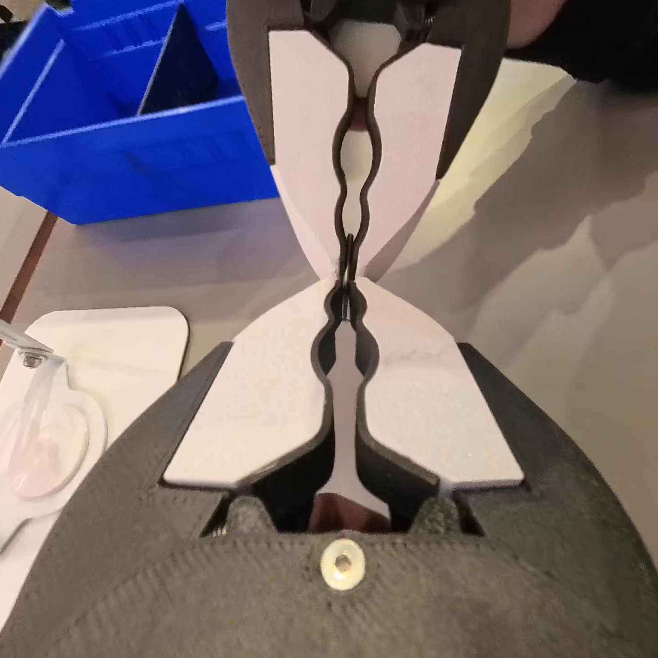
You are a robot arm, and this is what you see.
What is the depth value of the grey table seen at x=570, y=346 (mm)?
approx. 215 millimetres

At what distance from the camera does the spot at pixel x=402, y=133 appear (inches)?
approx. 4.8 inches

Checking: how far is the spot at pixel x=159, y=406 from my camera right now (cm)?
approx. 7.9 centimetres

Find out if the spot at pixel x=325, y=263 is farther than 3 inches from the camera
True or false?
true

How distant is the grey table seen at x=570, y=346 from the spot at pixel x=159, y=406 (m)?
approx. 0.227 metres

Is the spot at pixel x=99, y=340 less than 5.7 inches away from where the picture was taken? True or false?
false

